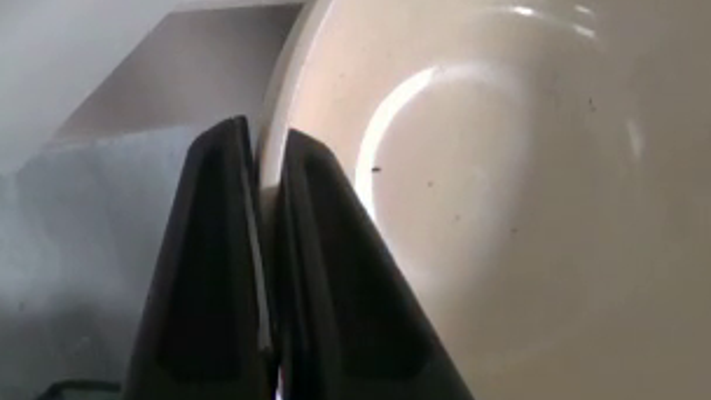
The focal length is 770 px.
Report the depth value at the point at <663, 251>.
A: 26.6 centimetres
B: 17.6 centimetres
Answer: B: 17.6 centimetres
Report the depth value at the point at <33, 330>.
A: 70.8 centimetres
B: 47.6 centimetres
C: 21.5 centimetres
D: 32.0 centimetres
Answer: A: 70.8 centimetres
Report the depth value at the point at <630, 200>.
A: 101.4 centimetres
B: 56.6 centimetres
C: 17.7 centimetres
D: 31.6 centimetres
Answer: C: 17.7 centimetres
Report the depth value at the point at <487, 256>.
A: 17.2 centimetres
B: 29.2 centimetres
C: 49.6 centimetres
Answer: A: 17.2 centimetres
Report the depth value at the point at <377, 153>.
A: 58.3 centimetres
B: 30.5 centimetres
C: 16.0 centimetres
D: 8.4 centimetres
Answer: C: 16.0 centimetres
